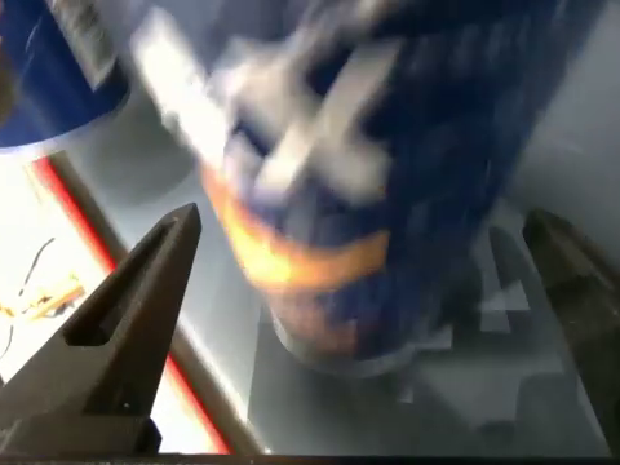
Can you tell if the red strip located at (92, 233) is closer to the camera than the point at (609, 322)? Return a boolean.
False
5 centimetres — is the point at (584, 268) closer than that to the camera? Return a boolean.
False
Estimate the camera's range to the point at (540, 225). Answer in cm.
10.6 centimetres.
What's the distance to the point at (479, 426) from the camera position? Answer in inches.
5.7 inches.
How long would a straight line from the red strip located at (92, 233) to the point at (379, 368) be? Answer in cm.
13.9 centimetres.
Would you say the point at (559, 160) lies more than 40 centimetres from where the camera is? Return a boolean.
False
